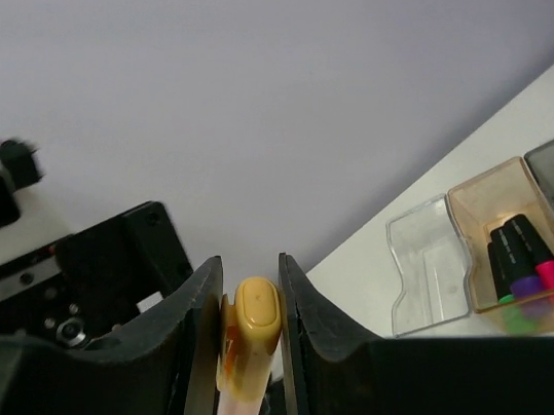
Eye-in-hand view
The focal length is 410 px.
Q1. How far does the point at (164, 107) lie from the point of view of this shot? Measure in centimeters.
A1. 54.3 cm

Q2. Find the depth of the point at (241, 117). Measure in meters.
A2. 0.561 m

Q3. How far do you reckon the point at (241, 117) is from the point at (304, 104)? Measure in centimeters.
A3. 8.9 cm

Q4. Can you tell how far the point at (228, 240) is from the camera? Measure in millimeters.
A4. 660 mm

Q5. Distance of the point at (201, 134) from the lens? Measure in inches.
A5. 22.3 in

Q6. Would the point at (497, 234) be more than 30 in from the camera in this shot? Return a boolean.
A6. False

